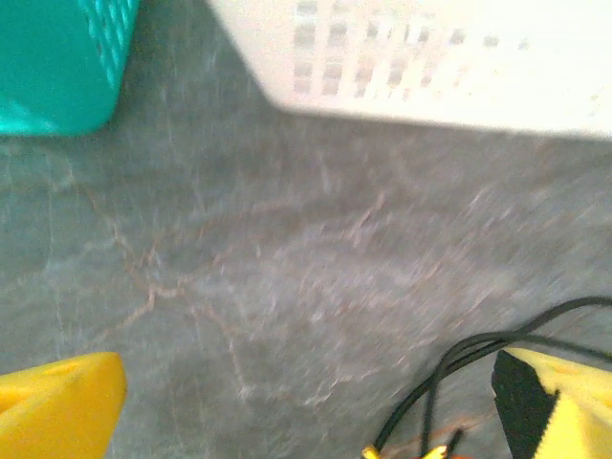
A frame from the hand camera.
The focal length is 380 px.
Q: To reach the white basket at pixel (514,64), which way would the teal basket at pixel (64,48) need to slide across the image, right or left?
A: Right.
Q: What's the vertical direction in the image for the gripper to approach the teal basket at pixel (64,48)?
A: Up.
